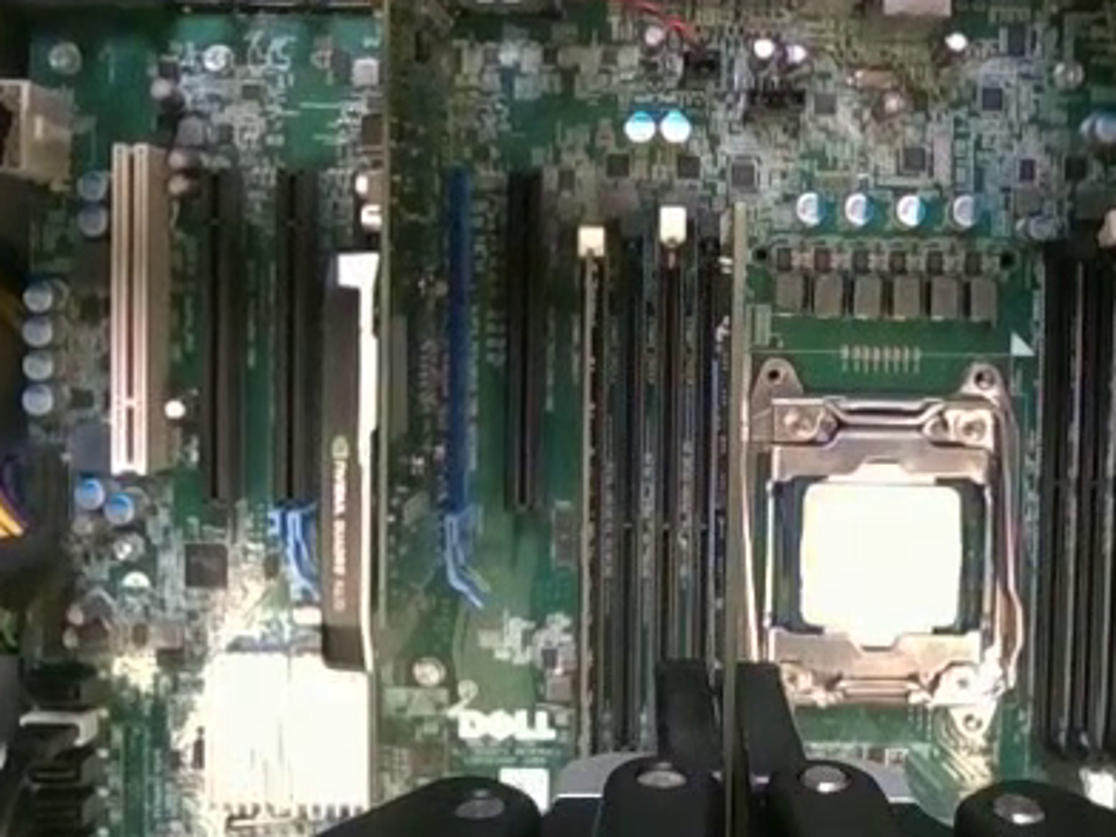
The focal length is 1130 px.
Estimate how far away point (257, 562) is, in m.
0.305
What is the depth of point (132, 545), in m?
0.302
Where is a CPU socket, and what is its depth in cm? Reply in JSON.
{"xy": [883, 522], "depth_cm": 29.8}
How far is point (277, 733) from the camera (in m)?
0.297
